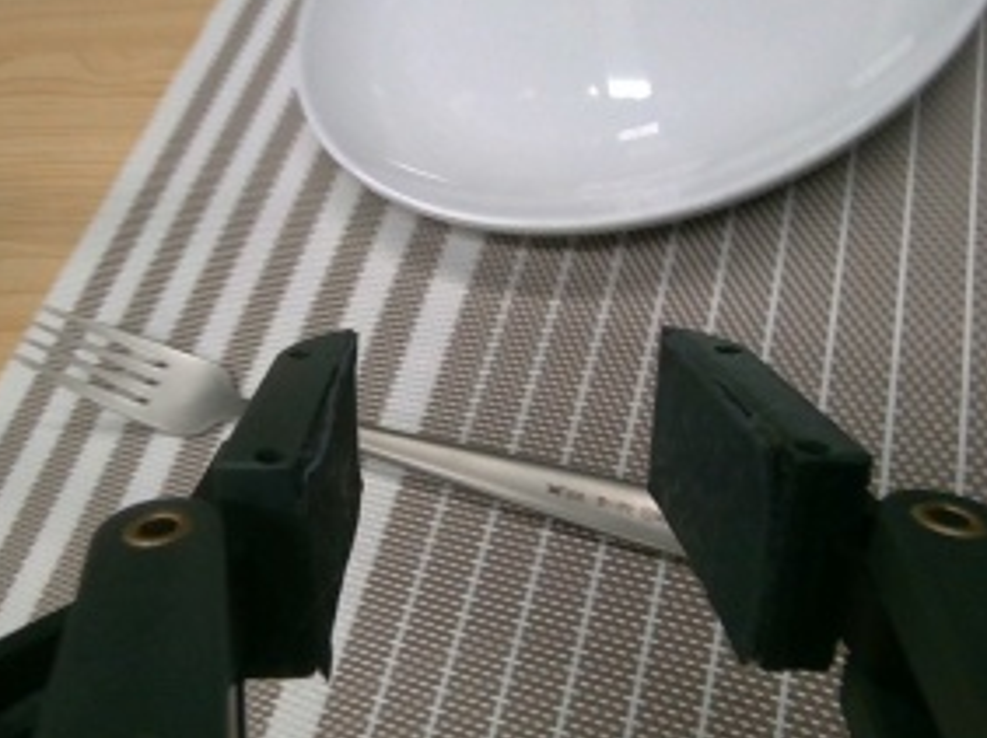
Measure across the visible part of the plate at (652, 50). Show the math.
True size ≈ 17.3 cm
Edge pixels: (295, 75), (932, 75)
Size in pixels = 932 - 295 = 637 px
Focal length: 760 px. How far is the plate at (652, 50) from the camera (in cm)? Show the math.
Depth = focal length * true size / size in pixels = 760 * 17.3 / 637 = 20.6 cm
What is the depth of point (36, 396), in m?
0.237
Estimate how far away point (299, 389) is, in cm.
8.7
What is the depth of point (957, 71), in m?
0.188
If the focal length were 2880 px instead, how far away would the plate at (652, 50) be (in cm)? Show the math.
Depth = focal length * true size / size in pixels = 2880 * 17.3 / 637 = 78.2 cm
